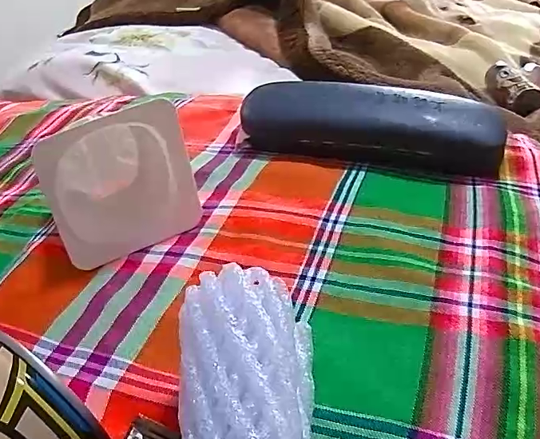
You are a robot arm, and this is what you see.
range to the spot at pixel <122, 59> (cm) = 61
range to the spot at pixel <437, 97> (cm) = 27
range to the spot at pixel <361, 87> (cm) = 27
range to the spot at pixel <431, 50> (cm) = 61
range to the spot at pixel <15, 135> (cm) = 35
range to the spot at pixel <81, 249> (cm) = 20
